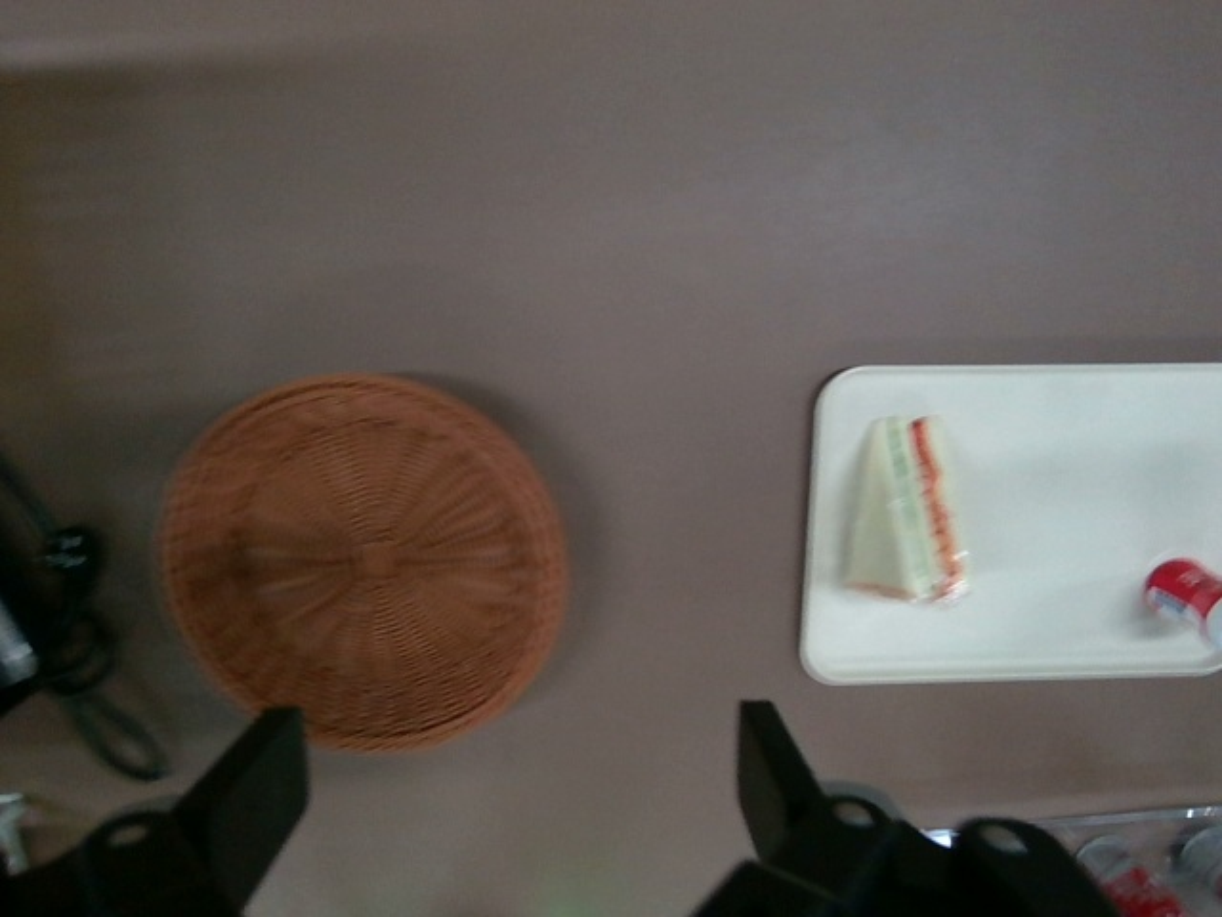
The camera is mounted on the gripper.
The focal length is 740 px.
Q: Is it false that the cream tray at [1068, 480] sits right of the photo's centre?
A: no
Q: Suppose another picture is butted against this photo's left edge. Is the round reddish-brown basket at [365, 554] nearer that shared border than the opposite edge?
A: yes
